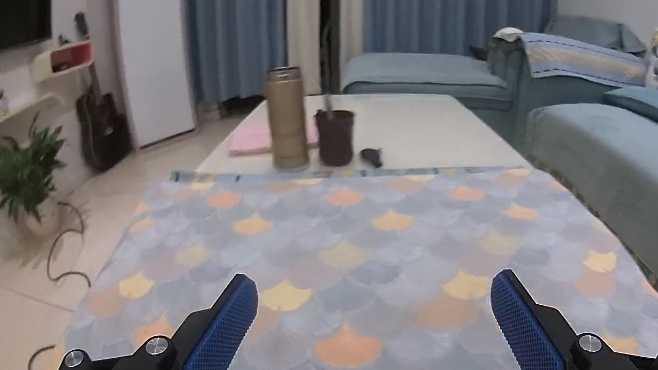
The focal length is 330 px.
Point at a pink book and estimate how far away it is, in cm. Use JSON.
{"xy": [252, 140], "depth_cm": 72.1}
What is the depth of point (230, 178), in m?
0.561
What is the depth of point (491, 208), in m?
0.476
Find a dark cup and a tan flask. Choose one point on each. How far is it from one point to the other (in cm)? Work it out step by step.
Dark cup: at (335, 137), depth ≈ 59.4 cm
Tan flask: at (285, 117), depth ≈ 55.5 cm
Gap in the image plane ≈ 9.0 cm
Depth gap = 59.4 - 55.5 = 3.9 cm
Distance = √(gap in the image plane² + depth gap²) = √(9.0² + 3.9²) = 9.8 cm
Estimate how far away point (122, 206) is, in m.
1.230
